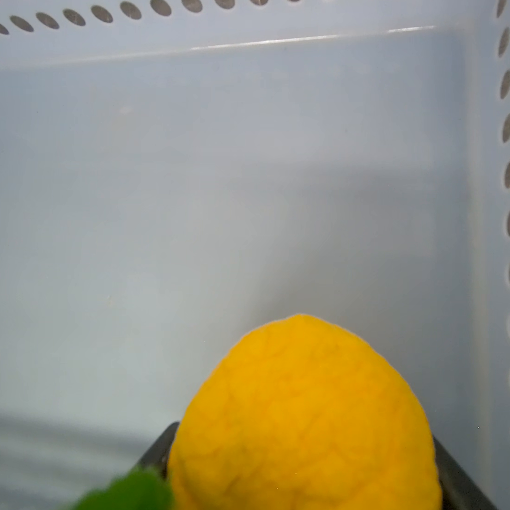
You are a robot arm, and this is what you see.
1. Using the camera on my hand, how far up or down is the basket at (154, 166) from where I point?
up 5.9 centimeters
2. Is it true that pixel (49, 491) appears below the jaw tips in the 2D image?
yes
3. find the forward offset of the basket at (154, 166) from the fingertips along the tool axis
8.4 centimeters
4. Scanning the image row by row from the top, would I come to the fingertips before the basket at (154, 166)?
no
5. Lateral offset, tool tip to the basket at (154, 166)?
left 6.6 centimeters
